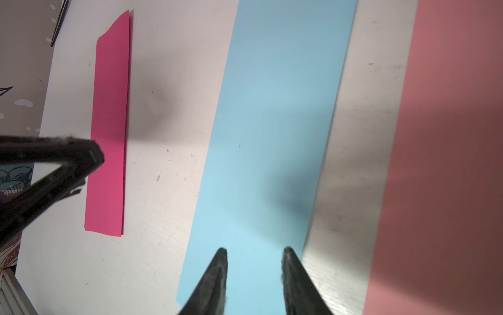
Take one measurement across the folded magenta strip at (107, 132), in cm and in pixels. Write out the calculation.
Actual size ≈ 30.0 cm
Edge pixels: (103, 234), (112, 24)
Size in the image = √((112 - 103)² + (234 - 24)²) = 210 px
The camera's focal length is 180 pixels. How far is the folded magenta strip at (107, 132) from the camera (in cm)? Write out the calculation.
Distance from the camera = focal length × actual size / size in the image = 180 × 30.0 / 210 = 25.7 cm
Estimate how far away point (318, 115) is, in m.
0.13
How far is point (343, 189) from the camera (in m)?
0.12
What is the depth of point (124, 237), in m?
0.22
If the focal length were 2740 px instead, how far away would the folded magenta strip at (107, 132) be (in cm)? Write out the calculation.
Distance from the camera = focal length × actual size / size in the image = 2740 × 30.0 / 210 = 391.4 cm
